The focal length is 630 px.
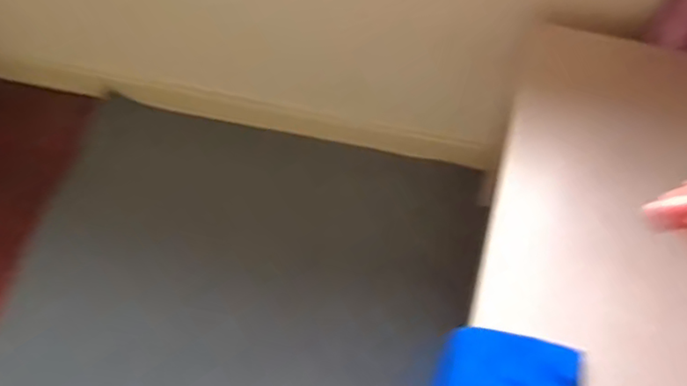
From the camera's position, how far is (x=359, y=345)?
1.168m

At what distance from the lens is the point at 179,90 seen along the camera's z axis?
1359 millimetres

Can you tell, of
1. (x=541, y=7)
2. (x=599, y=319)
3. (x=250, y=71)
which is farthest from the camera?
(x=250, y=71)

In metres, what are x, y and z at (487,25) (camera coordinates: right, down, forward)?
(0.251, -0.291, 1.080)

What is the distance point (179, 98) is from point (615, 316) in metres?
1.004

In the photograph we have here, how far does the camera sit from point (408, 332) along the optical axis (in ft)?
3.861

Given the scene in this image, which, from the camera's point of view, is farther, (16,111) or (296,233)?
(16,111)

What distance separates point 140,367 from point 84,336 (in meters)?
0.099

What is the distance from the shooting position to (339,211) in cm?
123.0

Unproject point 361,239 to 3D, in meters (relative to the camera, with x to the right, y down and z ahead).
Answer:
(0.038, 0.091, 1.220)

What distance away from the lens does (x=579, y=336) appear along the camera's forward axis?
659 millimetres

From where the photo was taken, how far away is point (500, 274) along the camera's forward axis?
0.703m

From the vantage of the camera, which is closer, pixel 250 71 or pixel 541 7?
pixel 541 7

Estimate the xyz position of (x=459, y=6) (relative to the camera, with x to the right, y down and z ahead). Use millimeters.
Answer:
(205, -326, 1099)

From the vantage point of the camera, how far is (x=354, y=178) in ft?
4.061

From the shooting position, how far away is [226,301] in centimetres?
113.8

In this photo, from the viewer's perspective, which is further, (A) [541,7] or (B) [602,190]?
(A) [541,7]

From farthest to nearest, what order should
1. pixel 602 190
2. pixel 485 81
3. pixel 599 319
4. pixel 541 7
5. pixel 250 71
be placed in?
pixel 250 71 > pixel 485 81 > pixel 541 7 > pixel 602 190 > pixel 599 319

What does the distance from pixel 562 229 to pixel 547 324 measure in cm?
12.1

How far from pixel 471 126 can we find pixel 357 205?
27.0 centimetres

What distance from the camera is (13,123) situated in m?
1.365

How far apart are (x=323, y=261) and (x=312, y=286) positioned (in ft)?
0.168

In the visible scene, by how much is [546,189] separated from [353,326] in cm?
56.1
